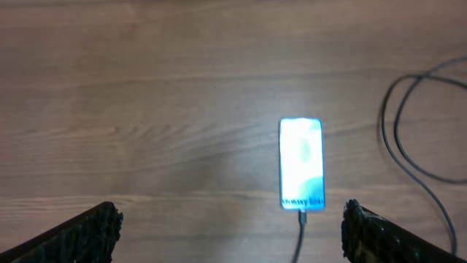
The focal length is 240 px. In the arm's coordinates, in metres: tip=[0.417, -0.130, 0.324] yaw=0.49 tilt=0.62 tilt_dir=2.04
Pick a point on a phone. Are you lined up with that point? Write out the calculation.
Phone: at (300, 130)
Where the gripper would land, going straight down: (230, 182)
Offset right in the image ≈ 0.124 m
Offset up in the image ≈ 0.092 m
Image right, in the arm's axes = (cos(yaw), sin(yaw)) = (cos(0.49), sin(0.49)) = (0.882, 0.471)
Image up, in the arm's axes = (-sin(yaw), cos(yaw)) = (-0.471, 0.882)
Move = offset right × image right + offset up × image up = 0.124 × (0.882, 0.471) + 0.092 × (-0.471, 0.882) = (0.066, 0.140) m
New position = tip + move = (0.417, -0.130) + (0.066, 0.140) = (0.483, 0.010) m
Length of the move = √(0.066² + 0.140²) = 0.155 m
Lined up (within 0.02 m)? 0.155 ≥ 0.02, so no
